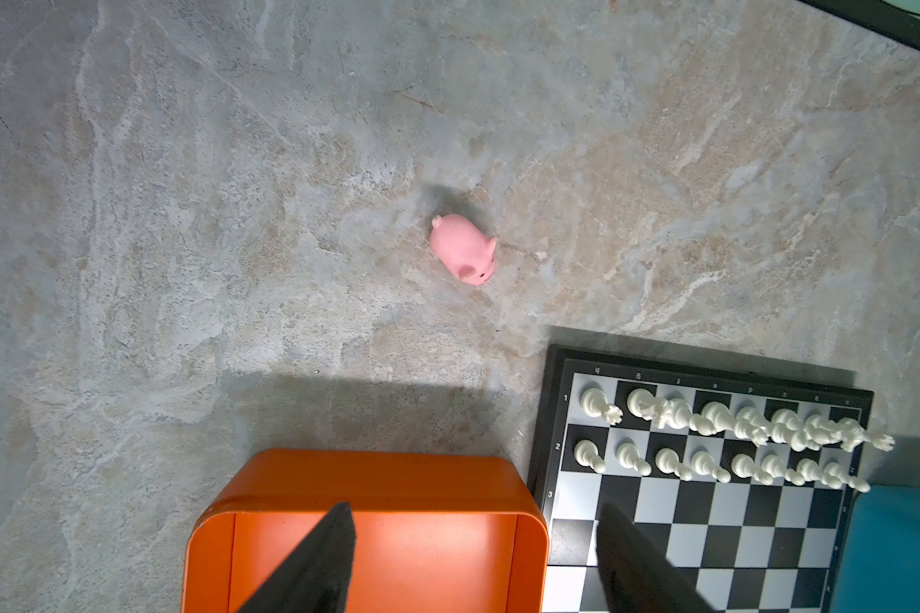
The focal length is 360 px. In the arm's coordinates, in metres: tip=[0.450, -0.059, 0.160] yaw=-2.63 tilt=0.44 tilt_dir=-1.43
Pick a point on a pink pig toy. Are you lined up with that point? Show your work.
Pink pig toy: pixel (464, 249)
Spot straight below the gripper: (433, 380)
Error right in the picture ≈ 0.018 m
Error up in the picture ≈ 0.079 m
Picture right, in the arm's axes = (cos(yaw), sin(yaw)) = (cos(-2.63), sin(-2.63)) = (-0.872, -0.490)
Picture up, in the arm's axes = (-sin(yaw), cos(yaw)) = (0.490, -0.872)
Move = error right * picture right + error up * picture up = 0.018 * (-0.872, -0.490) + 0.079 * (0.490, -0.872) = (0.023, -0.078) m
Target = tip + move = (0.450, -0.059) + (0.023, -0.078) = (0.473, -0.137) m
Length of the move = sqrt(0.023^2 + (-0.078)^2) = 0.081 m
Lined up (within 0.02 m)? 0.081 >= 0.02, so no
